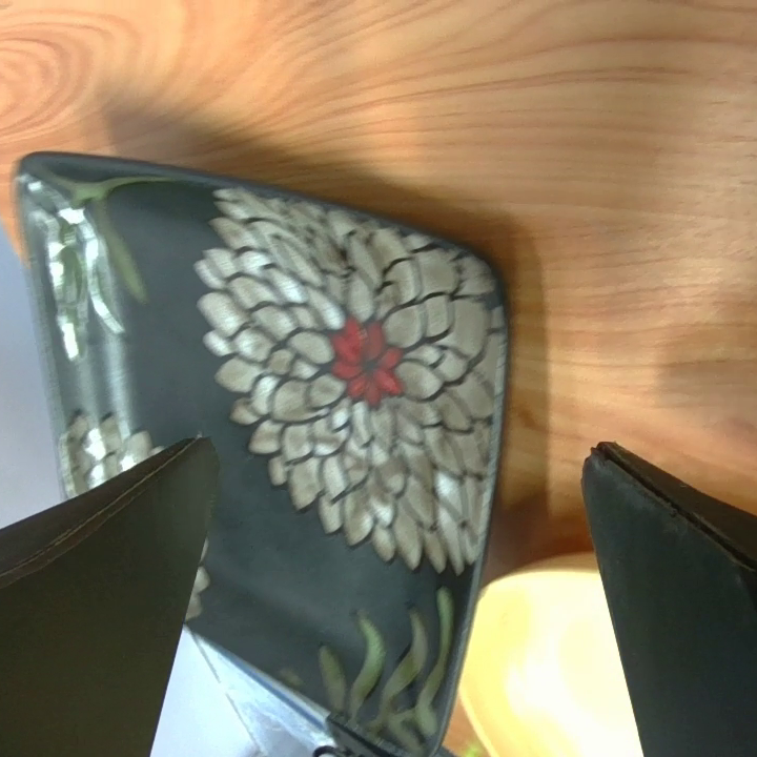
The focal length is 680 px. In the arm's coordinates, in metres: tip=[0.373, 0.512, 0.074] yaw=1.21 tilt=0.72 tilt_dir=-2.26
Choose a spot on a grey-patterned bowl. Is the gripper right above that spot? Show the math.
Grey-patterned bowl: pixel (273, 324)
Where the gripper would land: (516, 350)
Error right in the image ~ -0.082 m
Error up in the image ~ -0.018 m (as if seen from straight overhead; perspective puts the point's pixel above the landing spot)
Image right, in the arm's axes = (cos(yaw), sin(yaw)) = (cos(1.21), sin(1.21)) = (0.353, 0.936)
Image up, in the arm's axes = (-sin(yaw), cos(yaw)) = (-0.936, 0.353)
Move = error right * image right + error up * image up = -0.082 * (0.353, 0.936) + (-0.018) * (-0.936, 0.353) = (-0.012, -0.083) m
New position = tip + move = (0.373, 0.512) + (-0.012, -0.083) = (0.361, 0.429) m
Length of the move = sqrt((-0.012)**2 + (-0.083)**2) = 0.084 m
Lined up (within 0.02 m)? 0.084 >= 0.02, so no
